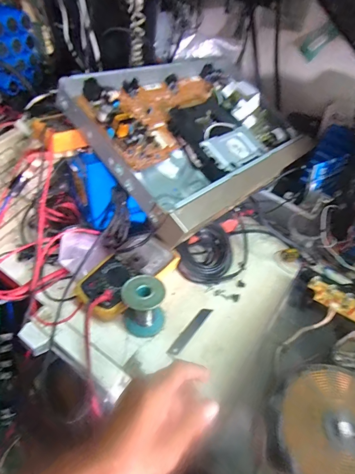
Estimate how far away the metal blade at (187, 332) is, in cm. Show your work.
Edges: (207, 309), (170, 355)
Actual span ≈ 9.1 cm
Span in the image = √((207 − 170)² + (355 − 309)²) = 59 px
Focal length ≈ 310 px
Depth = focal length × actual span ÷ span in the image = 310 × 9.1 ÷ 59 = 47.8 cm
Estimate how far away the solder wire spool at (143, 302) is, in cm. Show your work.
Edges: (143, 274), (143, 338)
Actual span ≈ 9.3 cm
Span in the image = 338 − 274 = 64 px
Depth = focal length × actual span ÷ span in the image = 310 × 9.3 ÷ 64 = 45.0 cm
